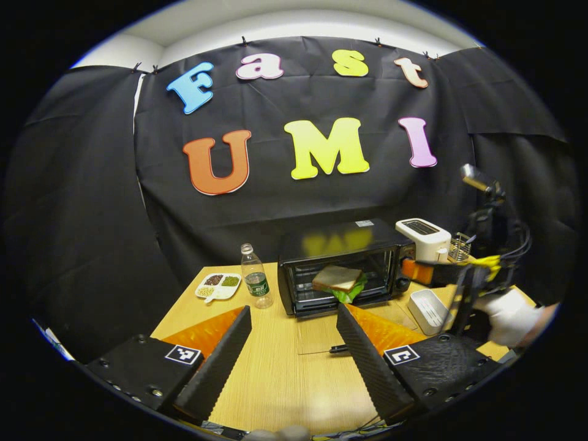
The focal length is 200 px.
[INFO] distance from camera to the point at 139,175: 0.693 m
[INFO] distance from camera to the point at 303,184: 0.774 m
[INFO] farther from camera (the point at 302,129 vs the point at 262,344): The point at 302,129
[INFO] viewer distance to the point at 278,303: 0.510 m
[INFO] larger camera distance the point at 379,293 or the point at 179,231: The point at 179,231
